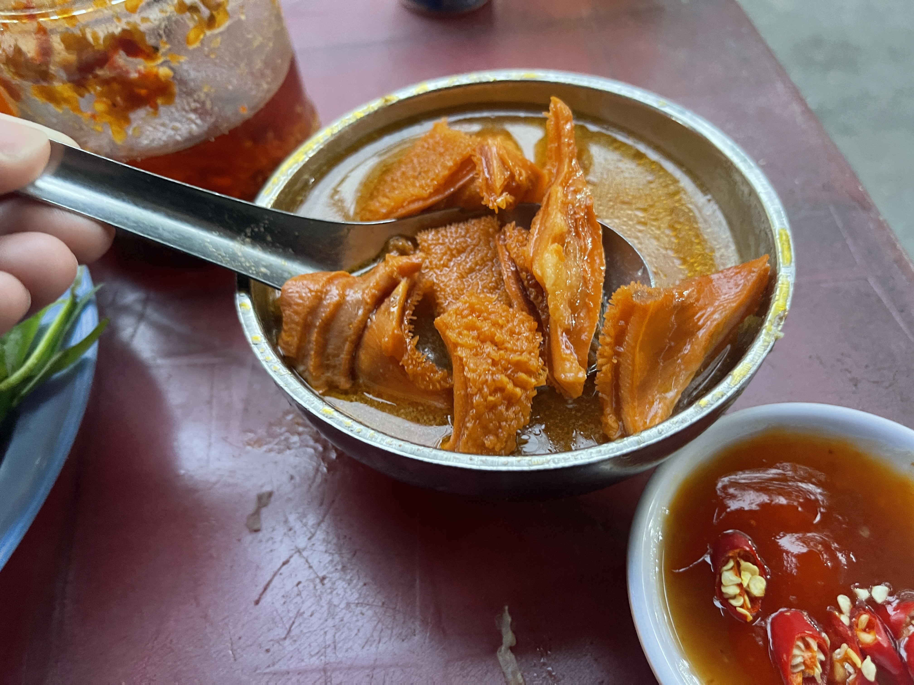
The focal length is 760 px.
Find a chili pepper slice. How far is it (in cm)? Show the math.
Location: (738, 575)
Edges: (730, 531), (747, 622)
Size in the image = √((747 − 730)² + (622 − 531)²) = 93 px
Actual size ≈ 1.8 cm
Distance = focal length × actual size ÷ size in the image = 760 × 1.8 ÷ 93 = 14.7 cm
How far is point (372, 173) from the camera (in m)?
0.204
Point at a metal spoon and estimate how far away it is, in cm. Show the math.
Location: (252, 222)
Edges: (24, 190), (650, 277)
Size in the image = √((650 − 24)² + (277 − 190)²) = 632 px
Actual size ≈ 14.3 cm
Distance = focal length × actual size ÷ size in the image = 760 × 14.3 ÷ 632 = 17.2 cm
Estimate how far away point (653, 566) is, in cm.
14.9
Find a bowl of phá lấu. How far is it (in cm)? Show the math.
Location: (524, 295)
Edges: (245, 322), (789, 245)
Size in the image = √((789 − 245)² + (322 − 245)²) = 549 px
Actual size ≈ 11.9 cm
Distance = focal length × actual size ÷ size in the image = 760 × 11.9 ÷ 549 = 16.5 cm
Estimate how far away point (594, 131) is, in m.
0.204
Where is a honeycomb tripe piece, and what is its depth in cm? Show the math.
Location: (567, 257)
Edges: (557, 98), (573, 396)
Size in the image = √((573 − 557)² + (396 − 98)²) = 298 px
Actual size ≈ 6.4 cm
Distance = focal length × actual size ÷ size in the image = 760 × 6.4 ÷ 298 = 16.3 cm
